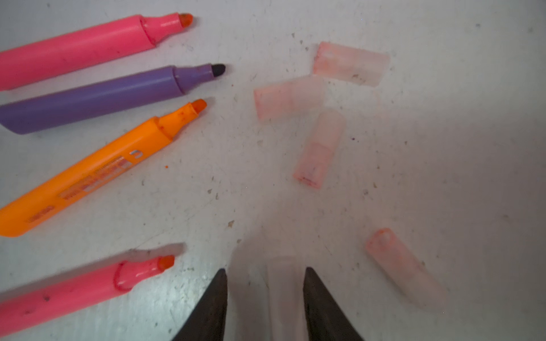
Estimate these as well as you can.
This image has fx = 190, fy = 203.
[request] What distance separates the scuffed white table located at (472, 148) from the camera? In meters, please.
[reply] 0.105 m
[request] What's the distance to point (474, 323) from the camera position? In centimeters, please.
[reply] 9.7 cm
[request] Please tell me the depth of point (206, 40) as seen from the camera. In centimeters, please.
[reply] 11.3 cm
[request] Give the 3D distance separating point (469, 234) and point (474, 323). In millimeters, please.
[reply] 41 mm
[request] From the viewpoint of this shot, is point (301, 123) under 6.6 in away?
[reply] yes
